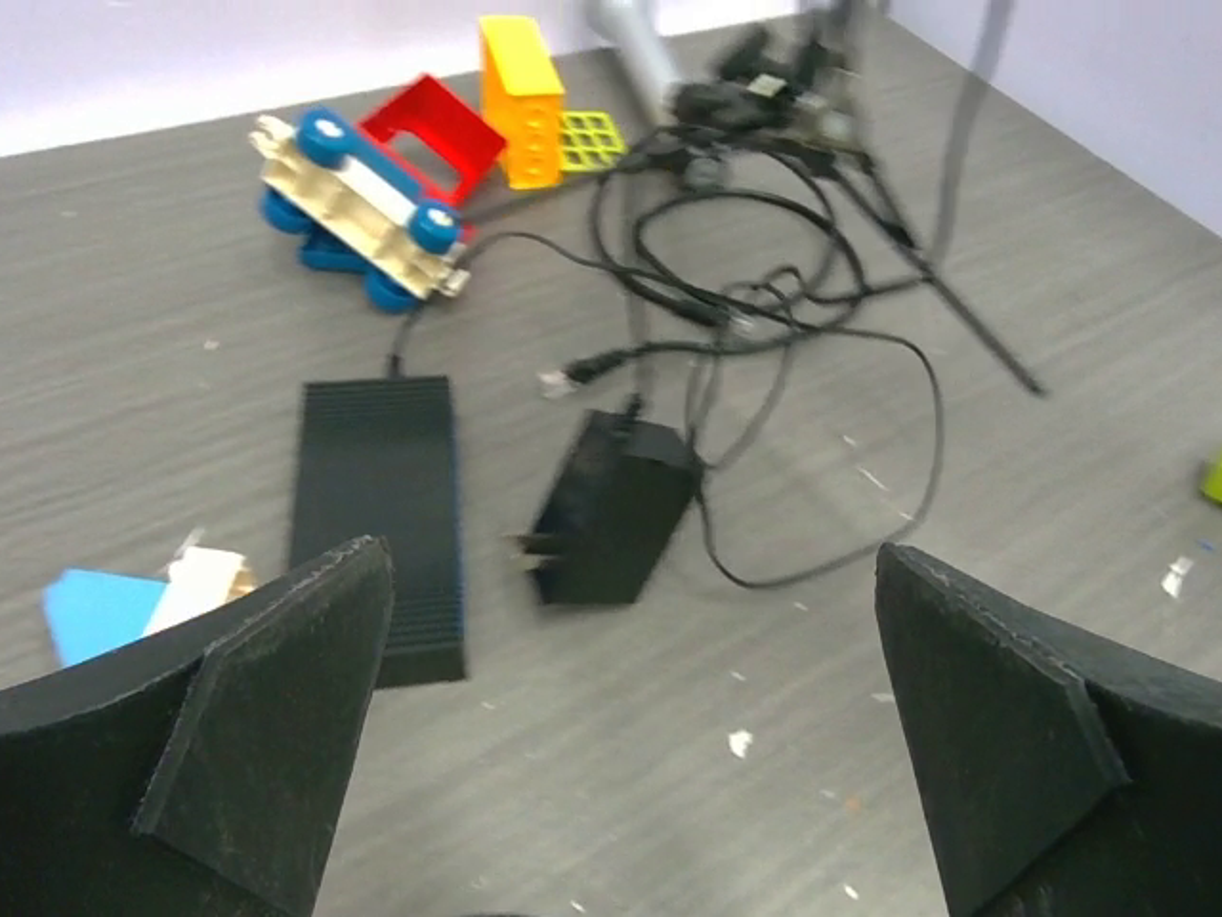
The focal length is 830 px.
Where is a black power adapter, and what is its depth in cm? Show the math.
Pixel: (627, 482)
Edge pixels: (559, 605), (657, 425)
Size in the image = sqrt((657 - 559)**2 + (605 - 425)**2) = 205 px
True size ~ 8.1 cm
Distance = focal length * true size / size in the image = 830 * 8.1 / 205 = 32.8 cm
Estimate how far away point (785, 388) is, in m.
0.436
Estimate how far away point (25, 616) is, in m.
0.315
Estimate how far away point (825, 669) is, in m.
0.337
